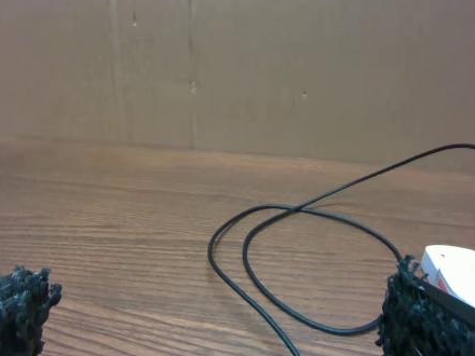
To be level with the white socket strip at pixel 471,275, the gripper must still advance 5.8 inches.
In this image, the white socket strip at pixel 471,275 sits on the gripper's right.
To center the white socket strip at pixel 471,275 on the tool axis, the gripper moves 8.0 inches to the right and 5.2 inches down.
